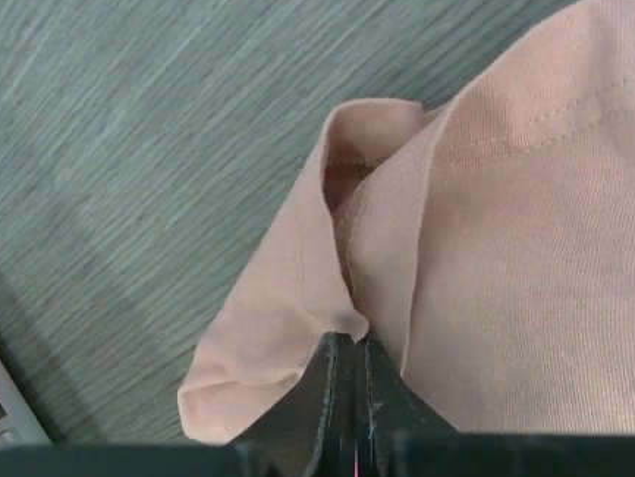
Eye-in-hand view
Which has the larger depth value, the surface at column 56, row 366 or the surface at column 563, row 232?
The surface at column 56, row 366 is deeper.
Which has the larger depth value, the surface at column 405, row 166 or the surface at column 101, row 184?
The surface at column 101, row 184 is deeper.
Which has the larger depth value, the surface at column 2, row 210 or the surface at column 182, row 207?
The surface at column 2, row 210 is deeper.
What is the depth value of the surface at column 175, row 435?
About 20.7 centimeters from the camera.
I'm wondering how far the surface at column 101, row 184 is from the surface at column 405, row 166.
Somewhere around 11.3 centimeters.
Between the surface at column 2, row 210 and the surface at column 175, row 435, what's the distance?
Roughly 10.5 centimeters in a straight line.
